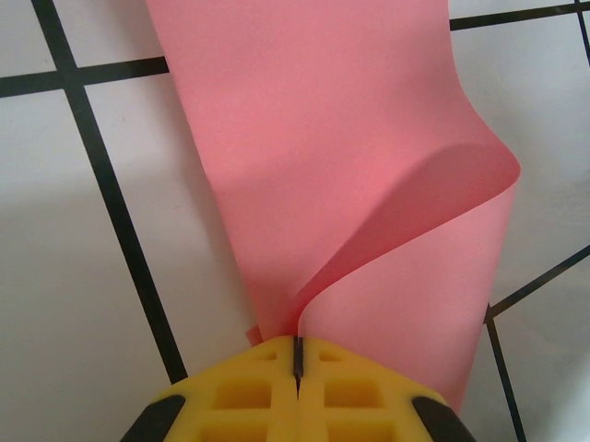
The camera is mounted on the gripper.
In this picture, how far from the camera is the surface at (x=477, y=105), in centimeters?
Around 13.0 cm.
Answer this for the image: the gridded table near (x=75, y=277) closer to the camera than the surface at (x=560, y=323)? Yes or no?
yes
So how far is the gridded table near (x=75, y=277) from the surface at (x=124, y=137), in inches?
1.3 in
